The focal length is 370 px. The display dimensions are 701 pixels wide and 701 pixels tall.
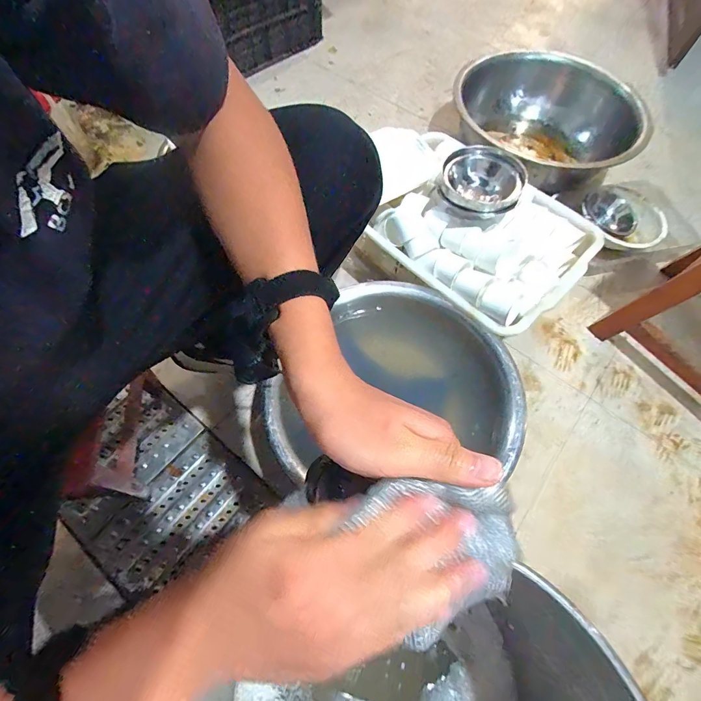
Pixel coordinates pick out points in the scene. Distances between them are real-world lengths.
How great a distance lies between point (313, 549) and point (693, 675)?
86.9 cm

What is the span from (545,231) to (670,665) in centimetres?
83.9

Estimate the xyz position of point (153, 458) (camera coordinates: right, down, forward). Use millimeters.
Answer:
(-406, 224, 756)

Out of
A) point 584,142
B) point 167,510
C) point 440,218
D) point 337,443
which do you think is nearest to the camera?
point 337,443

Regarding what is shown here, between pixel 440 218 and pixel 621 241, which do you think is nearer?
pixel 440 218

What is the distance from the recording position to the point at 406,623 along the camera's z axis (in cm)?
20.5

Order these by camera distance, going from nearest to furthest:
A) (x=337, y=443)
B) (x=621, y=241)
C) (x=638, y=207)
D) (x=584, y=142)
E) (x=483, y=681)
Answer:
(x=337, y=443), (x=483, y=681), (x=621, y=241), (x=638, y=207), (x=584, y=142)

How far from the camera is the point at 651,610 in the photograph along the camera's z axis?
2.177 feet

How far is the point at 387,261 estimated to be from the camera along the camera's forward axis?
2.799 ft

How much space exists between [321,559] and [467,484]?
0.295 ft

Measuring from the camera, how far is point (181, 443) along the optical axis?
774 mm

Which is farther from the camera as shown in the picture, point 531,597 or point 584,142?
point 584,142

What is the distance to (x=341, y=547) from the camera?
7.83 inches

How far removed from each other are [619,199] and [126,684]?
134.6 cm

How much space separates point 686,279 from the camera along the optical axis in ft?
2.390

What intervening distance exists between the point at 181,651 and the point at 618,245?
1.195m

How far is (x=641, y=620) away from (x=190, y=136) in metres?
0.985

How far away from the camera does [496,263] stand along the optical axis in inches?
29.04

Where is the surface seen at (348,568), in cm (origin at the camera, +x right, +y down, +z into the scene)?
(-0.1, 11.6, 19.6)

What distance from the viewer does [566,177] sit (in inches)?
39.82

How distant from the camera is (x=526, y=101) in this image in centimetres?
125.5

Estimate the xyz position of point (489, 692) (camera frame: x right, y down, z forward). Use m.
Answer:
(0.195, 0.478, 0.512)
